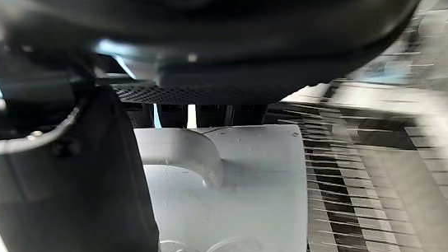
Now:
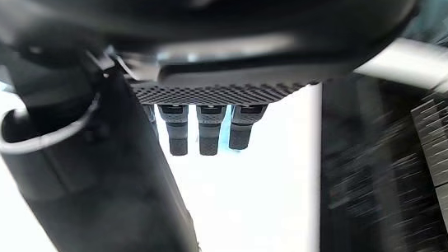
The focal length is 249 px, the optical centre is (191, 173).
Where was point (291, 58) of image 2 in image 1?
on the gripper
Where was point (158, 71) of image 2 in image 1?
on the gripper
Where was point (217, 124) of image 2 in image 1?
on the gripper
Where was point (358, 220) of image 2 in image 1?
hidden
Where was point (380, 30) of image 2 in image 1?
on the gripper
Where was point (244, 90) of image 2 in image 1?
on the gripper
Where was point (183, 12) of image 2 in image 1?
on the gripper
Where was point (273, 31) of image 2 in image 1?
on the gripper
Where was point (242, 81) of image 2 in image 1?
on the gripper
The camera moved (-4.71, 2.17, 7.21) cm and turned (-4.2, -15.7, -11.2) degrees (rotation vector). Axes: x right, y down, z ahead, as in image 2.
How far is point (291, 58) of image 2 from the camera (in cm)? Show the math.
In image 1: it moves with the camera, so can't triangulate
Depth ≈ 5.0 cm
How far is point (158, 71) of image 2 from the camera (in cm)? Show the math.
In image 1: it moves with the camera, so can't triangulate
Depth ≈ 5.7 cm
